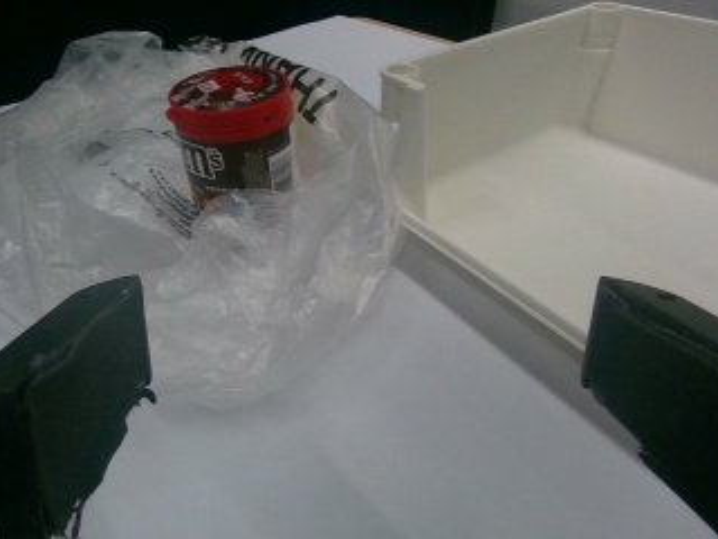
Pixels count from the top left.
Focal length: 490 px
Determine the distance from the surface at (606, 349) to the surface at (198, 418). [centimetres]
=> approximately 15.2 centimetres
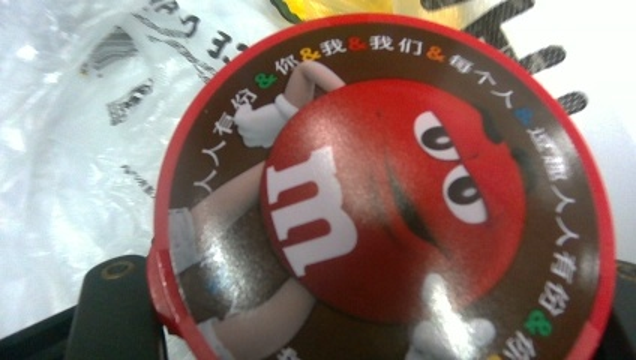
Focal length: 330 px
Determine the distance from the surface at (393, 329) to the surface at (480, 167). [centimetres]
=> approximately 2.5 centimetres
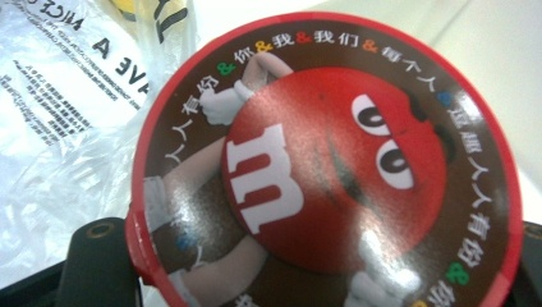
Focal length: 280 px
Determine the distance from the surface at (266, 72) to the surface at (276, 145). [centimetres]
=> approximately 2.1 centimetres
